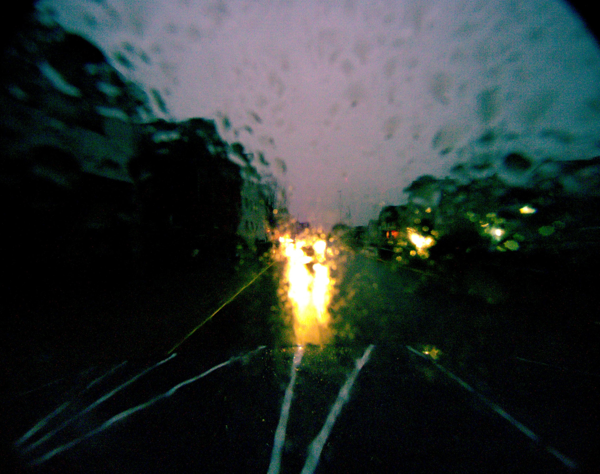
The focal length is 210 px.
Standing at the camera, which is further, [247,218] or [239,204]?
[247,218]

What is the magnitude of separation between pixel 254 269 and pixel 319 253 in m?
5.91

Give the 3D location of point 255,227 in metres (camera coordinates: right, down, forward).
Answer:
(-6.16, -1.60, 28.51)

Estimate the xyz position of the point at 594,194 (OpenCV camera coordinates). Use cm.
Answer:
(2187, -337, 1571)

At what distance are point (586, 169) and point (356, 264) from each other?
20.7 m

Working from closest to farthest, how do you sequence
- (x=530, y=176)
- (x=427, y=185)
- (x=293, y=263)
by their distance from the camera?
(x=293, y=263) → (x=530, y=176) → (x=427, y=185)

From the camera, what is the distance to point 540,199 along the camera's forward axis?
17.5 meters

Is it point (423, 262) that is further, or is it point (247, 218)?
point (247, 218)

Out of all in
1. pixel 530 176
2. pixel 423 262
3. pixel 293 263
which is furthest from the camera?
pixel 530 176

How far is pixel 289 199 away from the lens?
72.2ft

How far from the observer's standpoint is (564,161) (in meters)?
18.7

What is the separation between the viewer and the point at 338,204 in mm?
31882

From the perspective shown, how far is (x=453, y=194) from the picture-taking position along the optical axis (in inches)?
1277

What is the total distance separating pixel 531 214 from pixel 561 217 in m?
2.16

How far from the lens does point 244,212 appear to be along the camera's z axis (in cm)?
2341

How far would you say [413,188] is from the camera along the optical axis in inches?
1758

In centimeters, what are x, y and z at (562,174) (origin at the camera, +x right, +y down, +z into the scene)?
(2213, -549, 1786)

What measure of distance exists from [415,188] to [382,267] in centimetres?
3996

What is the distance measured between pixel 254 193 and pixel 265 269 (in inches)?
704

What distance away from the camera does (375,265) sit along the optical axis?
11536 mm

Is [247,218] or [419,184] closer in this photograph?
[247,218]

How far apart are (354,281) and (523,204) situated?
21251 mm

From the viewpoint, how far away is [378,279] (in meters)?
8.02
